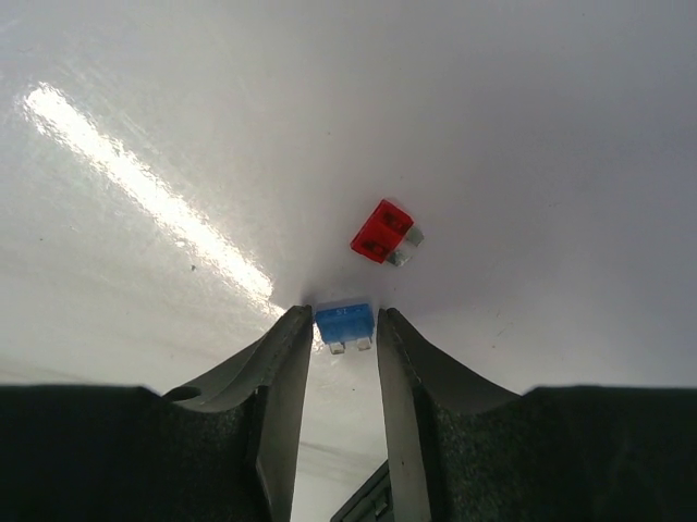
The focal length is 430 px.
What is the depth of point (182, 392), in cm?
7.4
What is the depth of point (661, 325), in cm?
15.7
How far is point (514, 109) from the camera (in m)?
0.123
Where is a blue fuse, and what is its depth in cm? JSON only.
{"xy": [344, 325], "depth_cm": 14.8}
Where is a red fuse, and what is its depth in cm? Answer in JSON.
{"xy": [388, 238], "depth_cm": 13.7}
